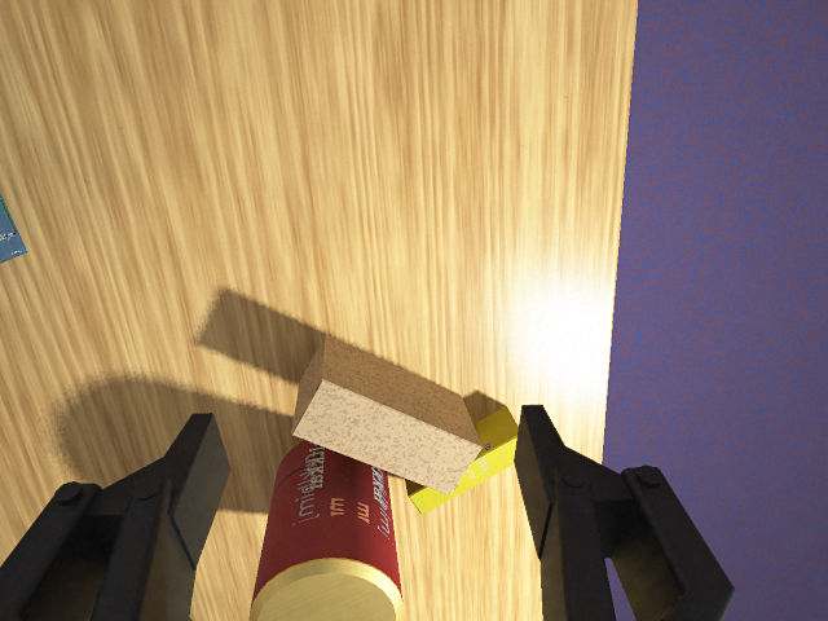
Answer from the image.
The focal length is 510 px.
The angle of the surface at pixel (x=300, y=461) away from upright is 0 degrees.
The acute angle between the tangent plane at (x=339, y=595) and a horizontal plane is 0 degrees.
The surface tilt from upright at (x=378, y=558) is 0 degrees.
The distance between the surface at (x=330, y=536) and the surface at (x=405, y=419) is 2.6 in.
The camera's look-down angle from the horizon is 68 degrees.
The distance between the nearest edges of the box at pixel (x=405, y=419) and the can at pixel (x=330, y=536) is 0.8 in.
